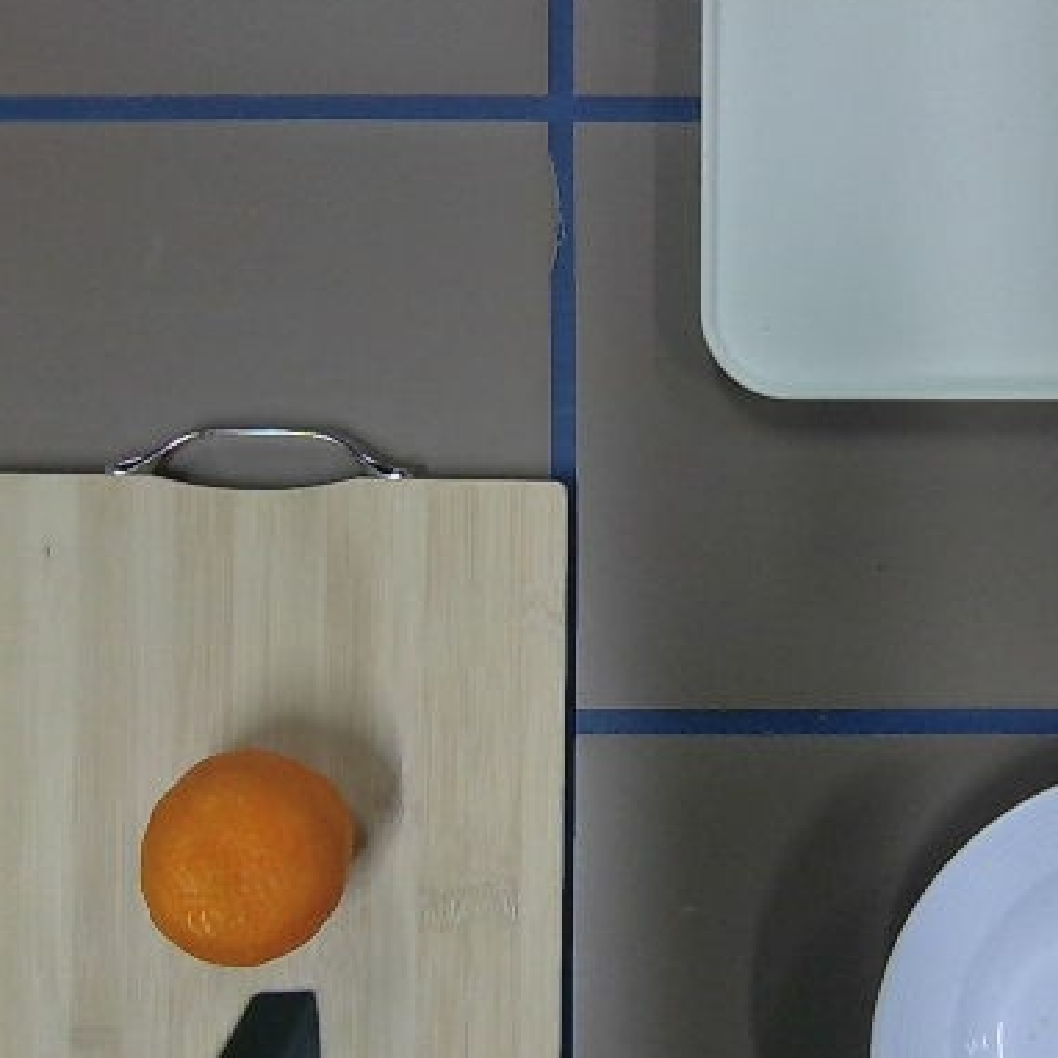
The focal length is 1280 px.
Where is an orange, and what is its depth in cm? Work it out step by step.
Pixel: (245, 862)
Opposite edges: (247, 751), (247, 965)
Span in the image = 965 − 751 = 214 px
True span ≈ 7.2 cm
Distance from the camera = focal length × true span ÷ span in the image = 1280 × 7.2 ÷ 214 = 43.1 cm
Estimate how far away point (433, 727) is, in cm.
49.3
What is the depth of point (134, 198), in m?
0.502
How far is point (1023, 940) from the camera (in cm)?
49.4
